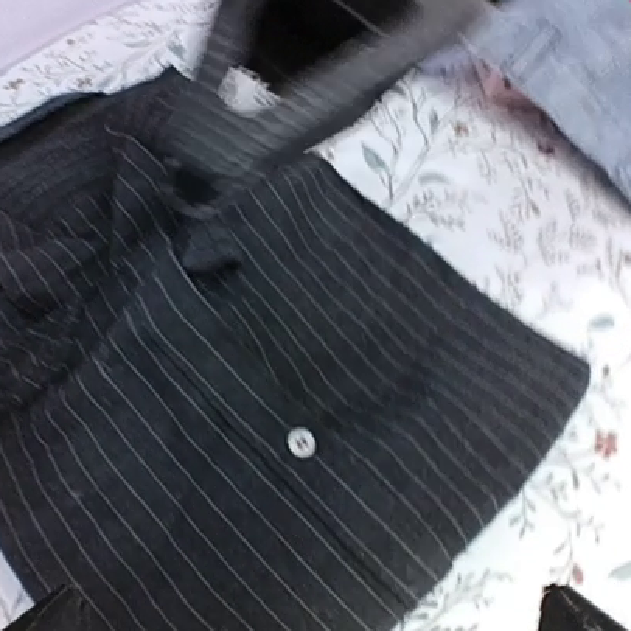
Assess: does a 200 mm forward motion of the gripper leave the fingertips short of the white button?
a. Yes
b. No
b. No
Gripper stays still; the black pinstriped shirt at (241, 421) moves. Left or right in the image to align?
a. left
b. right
b. right
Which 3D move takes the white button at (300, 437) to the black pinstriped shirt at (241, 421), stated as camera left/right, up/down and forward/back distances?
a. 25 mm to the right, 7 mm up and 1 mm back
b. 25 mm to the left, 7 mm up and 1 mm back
b. 25 mm to the left, 7 mm up and 1 mm back
